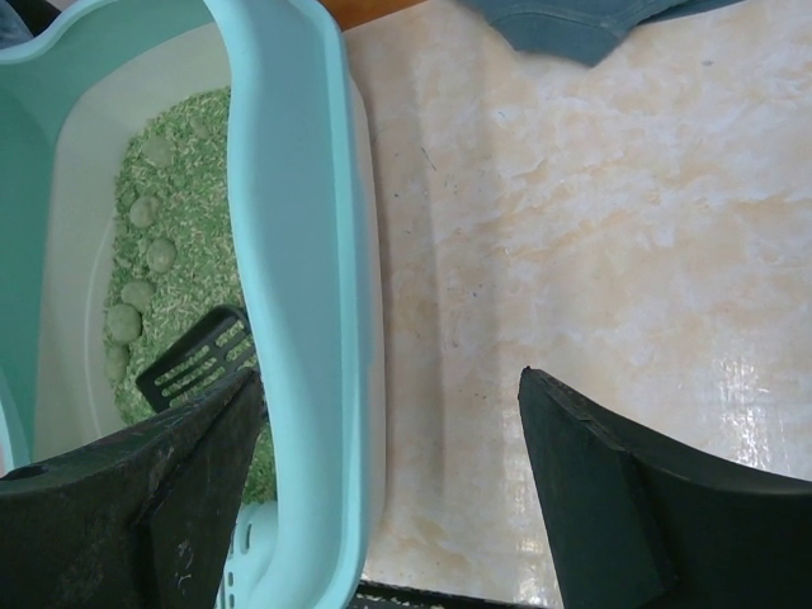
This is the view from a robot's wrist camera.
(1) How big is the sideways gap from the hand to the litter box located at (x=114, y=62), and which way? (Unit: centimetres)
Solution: 25.0 centimetres to the left
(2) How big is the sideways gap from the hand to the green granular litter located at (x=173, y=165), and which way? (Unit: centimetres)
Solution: 22.9 centimetres to the left
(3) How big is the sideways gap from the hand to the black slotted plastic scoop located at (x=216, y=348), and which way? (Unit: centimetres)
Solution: 16.2 centimetres to the left
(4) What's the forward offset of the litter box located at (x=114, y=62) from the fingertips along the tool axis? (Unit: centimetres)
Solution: around 36.2 centimetres
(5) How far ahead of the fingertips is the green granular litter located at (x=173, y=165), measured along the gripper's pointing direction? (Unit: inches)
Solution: around 13.8 inches
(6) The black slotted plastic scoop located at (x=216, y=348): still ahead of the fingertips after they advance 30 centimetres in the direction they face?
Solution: no
